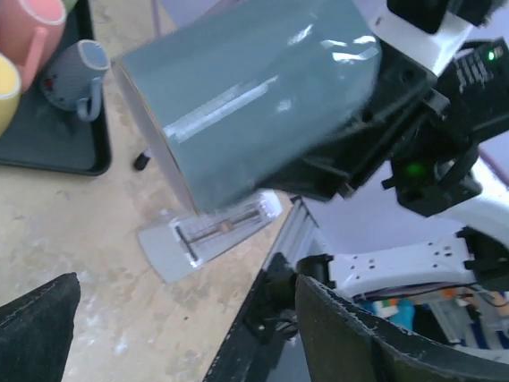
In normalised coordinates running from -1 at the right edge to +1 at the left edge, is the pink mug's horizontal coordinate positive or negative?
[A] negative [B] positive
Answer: [B]
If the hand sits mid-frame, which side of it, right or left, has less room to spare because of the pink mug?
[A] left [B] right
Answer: [A]
